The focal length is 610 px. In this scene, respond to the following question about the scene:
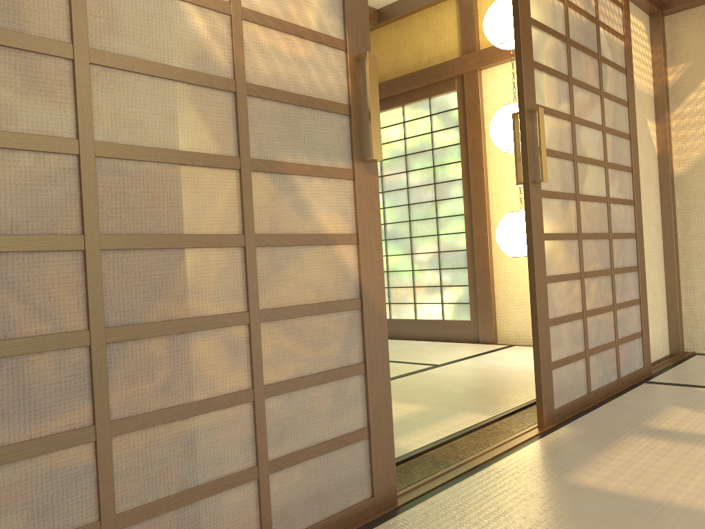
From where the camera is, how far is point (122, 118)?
123cm

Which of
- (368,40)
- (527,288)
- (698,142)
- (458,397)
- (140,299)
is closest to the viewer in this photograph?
(140,299)

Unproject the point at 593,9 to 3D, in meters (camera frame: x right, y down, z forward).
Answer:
(1.21, -1.28, 3.06)

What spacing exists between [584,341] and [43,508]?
2355 millimetres

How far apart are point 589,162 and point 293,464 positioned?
7.05 ft

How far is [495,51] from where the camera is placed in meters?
4.80

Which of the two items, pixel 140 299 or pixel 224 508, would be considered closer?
pixel 140 299

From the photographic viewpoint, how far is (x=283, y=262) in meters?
1.51

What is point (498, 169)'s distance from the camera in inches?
193

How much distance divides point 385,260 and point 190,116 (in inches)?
177

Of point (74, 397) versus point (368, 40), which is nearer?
point (74, 397)

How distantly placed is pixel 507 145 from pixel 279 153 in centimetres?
283

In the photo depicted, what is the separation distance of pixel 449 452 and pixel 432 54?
396cm

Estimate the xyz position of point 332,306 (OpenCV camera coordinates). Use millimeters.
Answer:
(-54, 111, 1623)

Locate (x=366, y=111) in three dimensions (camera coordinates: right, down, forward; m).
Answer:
(0.04, -0.44, 1.75)

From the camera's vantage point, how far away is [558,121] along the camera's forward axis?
271 cm

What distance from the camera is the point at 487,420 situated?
103 inches

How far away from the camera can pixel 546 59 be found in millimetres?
2644

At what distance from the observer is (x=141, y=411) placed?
1.23 m

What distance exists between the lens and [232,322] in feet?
4.56

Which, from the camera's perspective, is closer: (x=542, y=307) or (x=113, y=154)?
(x=113, y=154)

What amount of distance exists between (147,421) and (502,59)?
4317 mm

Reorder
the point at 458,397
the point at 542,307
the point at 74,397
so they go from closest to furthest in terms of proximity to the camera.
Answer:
the point at 74,397
the point at 542,307
the point at 458,397
